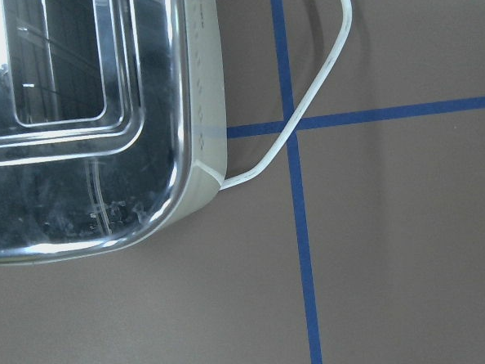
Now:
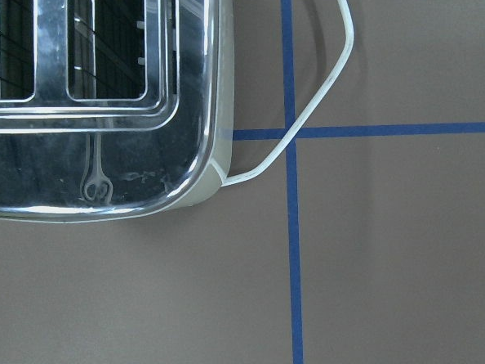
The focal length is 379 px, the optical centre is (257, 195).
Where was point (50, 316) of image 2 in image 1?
[55, 339]
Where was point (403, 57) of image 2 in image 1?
[410, 29]
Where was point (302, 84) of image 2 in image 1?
[299, 70]
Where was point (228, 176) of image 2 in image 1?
[226, 178]
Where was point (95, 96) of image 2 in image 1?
[56, 114]
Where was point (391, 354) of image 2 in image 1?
[417, 354]
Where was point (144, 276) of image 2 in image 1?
[147, 290]
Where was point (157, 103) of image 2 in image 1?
[121, 119]
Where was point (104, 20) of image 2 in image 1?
[63, 23]
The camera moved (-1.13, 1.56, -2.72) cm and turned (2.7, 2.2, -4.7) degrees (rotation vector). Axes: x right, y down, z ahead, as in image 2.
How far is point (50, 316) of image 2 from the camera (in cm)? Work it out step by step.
In image 1: (55, 339)
Lens distortion: small
Corrected for the turn = (55, 339) rotated by (-2.7, -2.2, 4.7) degrees = (19, 345)
Parallax in x = 19 - 50 = -31 px
Pixels from centre = 19 - 257 = -238 px
Depth = (focal length * move right - pixels from centre * move ahead) / parallax = (379 * (-1.13) - (-238) * (-2.72)) / (-31) = (-428.27 - 647.36) / (-31) = -1075.63 / (-31) = 34.7 cm
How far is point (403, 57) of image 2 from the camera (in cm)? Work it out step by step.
In image 1: (410, 29)
Lens distortion: small
Corrected for the turn = (410, 29) rotated by (-2.7, -2.2, 4.7) degrees = (403, 64)
Parallax in y = 64 - 57 = 7 px, too small to triangulate
Estimated depth: about 35.7 cm
